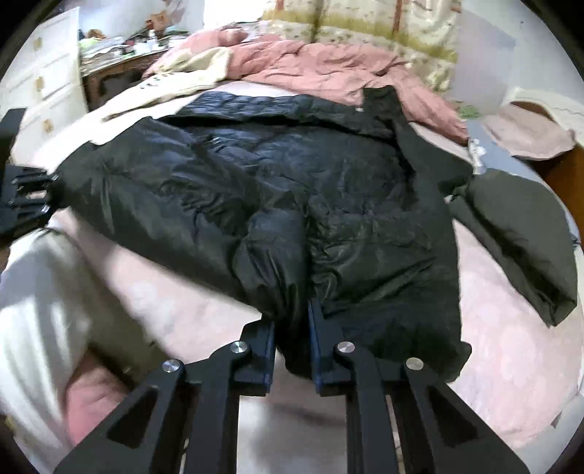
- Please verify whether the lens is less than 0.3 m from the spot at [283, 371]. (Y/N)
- Y.
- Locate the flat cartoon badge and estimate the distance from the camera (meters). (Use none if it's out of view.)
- none
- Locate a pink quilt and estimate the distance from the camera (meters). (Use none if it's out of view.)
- [321, 69], 0.658 m
